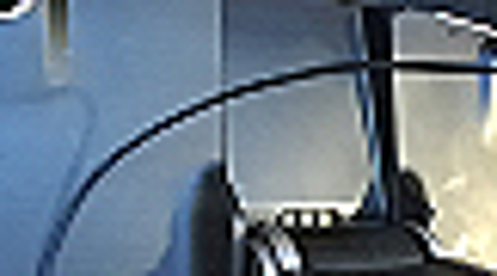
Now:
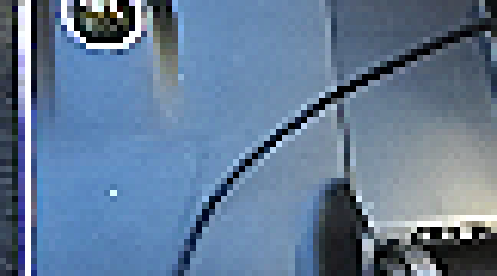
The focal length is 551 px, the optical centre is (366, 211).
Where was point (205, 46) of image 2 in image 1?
[96, 24]
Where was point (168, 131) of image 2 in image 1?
[54, 103]
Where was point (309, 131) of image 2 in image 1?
[192, 117]
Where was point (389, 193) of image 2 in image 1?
[261, 177]
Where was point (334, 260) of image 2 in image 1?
[206, 235]
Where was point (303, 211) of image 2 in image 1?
[181, 189]
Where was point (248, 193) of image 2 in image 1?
[129, 168]
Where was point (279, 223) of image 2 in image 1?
[157, 199]
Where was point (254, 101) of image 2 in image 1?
[141, 83]
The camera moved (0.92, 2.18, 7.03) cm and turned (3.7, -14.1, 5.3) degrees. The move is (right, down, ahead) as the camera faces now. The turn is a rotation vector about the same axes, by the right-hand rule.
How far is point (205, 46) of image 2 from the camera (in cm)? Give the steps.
Match in image 1: (96, 24)
Lens distortion: small
Corrected for the turn = (96, 24) rotated by (-3.7, 14.1, -5.3) degrees = (239, 94)
Parallax in y = 94 - 46 = 48 px
Pixels from centre = 94 - 211 = -117 px
Depth = (focal length * move down - pixels from centre * move ahead) / parallax = (551 * 2.18 - (-117) * 7.03) / 48 = (1201.18 - (-822.51)) / 48 = 2023.69 / 48 = 42.2 cm
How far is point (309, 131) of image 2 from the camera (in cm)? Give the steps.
Match in image 1: (192, 117)
Lens distortion: small
Corrected for the turn = (192, 117) rotated by (-3.7, 14.1, -5.3) degrees = (328, 166)
Parallax in y = 166 - 131 = 35 px
Pixels from centre = 166 - 211 = -45 px
Depth = (focal length * move down - pixels from centre * move ahead) / parallax = (551 * 2.18 - (-45) * 7.03) / 35 = (1201.18 - (-316.35)) / 35 = 1517.53 / 35 = 43.4 cm
